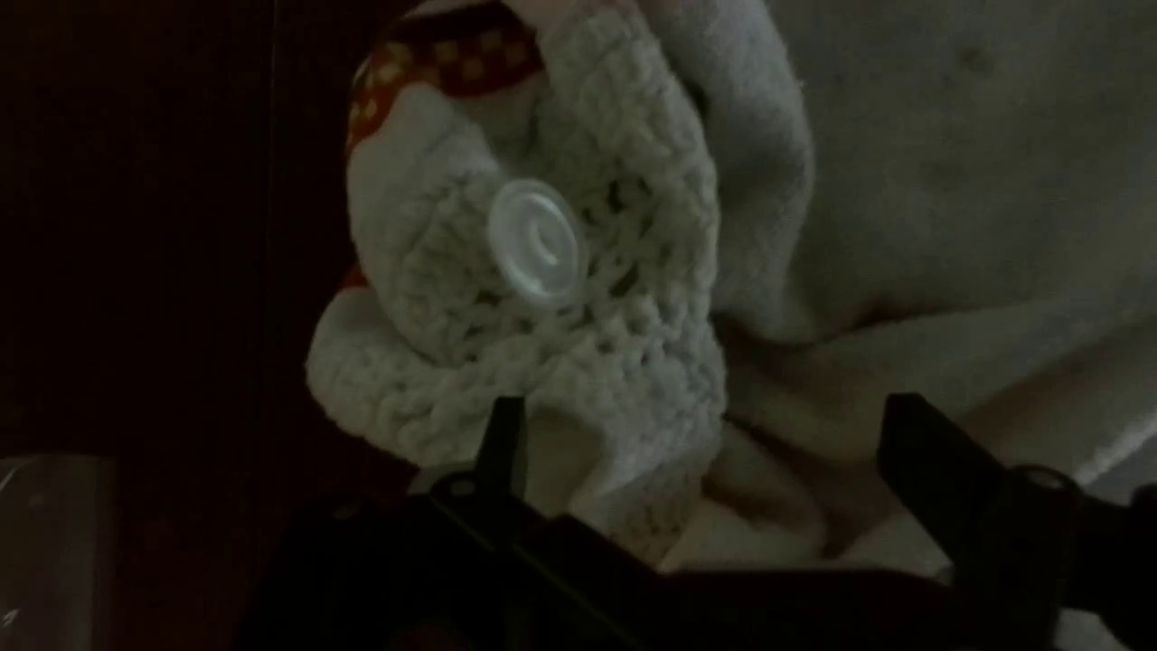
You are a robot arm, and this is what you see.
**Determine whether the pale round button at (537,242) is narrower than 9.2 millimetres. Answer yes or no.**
no

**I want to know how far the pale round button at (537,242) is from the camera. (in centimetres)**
16.1 centimetres

